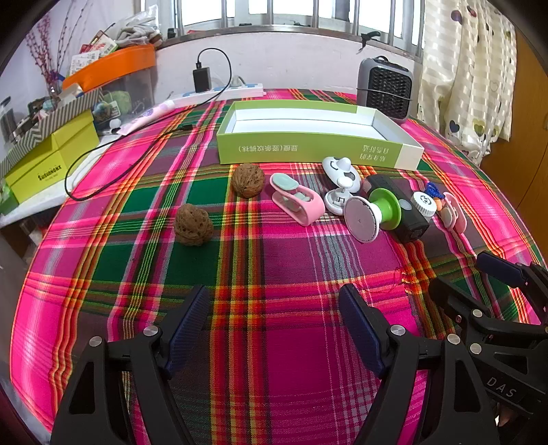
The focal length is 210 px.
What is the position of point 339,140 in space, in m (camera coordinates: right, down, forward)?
(0.066, -0.093, 0.192)

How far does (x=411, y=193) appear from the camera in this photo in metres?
0.187

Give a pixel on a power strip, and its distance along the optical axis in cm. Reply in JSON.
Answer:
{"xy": [222, 92], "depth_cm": 41.5}

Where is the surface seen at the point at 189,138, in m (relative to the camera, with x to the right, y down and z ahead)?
(-0.124, -0.138, 0.271)

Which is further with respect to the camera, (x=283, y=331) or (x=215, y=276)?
(x=215, y=276)

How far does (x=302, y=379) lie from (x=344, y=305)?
4.5cm

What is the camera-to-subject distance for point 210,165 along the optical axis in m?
0.215

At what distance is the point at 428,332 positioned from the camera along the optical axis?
9.7 centimetres

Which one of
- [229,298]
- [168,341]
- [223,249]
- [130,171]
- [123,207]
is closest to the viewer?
[168,341]

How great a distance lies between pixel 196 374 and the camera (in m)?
0.087

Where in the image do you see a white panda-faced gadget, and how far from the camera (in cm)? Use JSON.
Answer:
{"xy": [341, 171], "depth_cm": 17.2}

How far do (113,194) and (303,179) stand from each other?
0.215 metres

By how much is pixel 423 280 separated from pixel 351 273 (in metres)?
0.058

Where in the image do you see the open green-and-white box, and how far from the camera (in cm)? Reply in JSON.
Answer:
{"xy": [319, 151], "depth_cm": 20.2}

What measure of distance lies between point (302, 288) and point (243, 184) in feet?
0.304

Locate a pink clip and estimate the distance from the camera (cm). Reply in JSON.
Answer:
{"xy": [296, 199], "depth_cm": 14.6}

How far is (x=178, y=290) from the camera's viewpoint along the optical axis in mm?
122

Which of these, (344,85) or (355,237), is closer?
(355,237)

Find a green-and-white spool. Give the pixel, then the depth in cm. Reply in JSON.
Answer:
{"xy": [373, 212], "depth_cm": 12.2}

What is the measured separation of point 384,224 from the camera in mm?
144

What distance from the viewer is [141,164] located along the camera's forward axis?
23.1 centimetres

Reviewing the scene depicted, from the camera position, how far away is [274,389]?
0.277 feet
